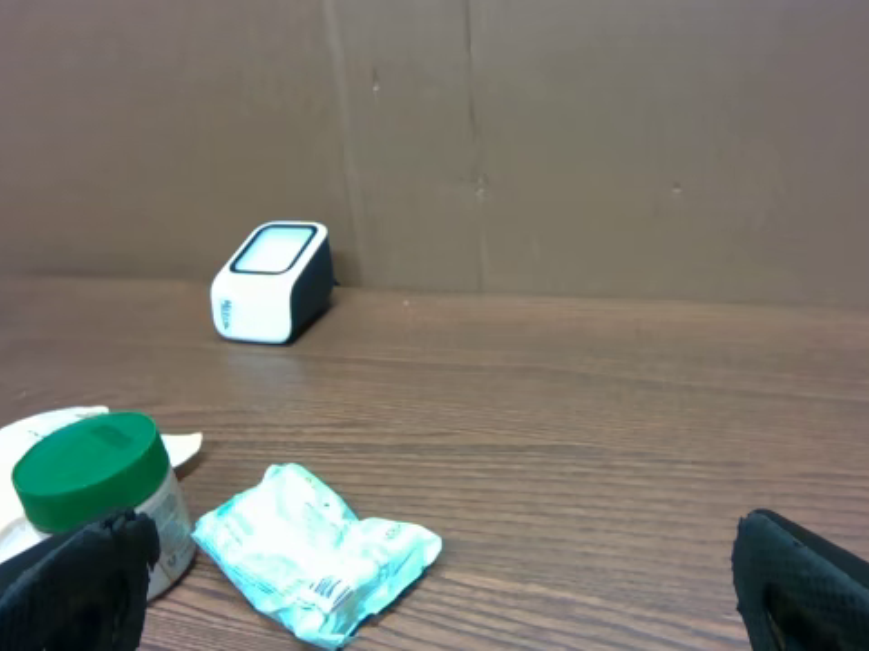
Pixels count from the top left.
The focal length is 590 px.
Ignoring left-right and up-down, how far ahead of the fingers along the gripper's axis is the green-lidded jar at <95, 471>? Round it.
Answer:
0.15 m.
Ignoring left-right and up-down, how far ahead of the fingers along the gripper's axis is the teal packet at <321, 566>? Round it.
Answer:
0.14 m.
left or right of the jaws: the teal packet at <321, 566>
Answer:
Left.
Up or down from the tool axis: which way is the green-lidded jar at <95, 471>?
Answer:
Down.
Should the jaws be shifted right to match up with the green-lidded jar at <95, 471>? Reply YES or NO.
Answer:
NO.
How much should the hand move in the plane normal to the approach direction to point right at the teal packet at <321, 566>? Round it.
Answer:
Left by 0.07 m and down by 0.16 m.
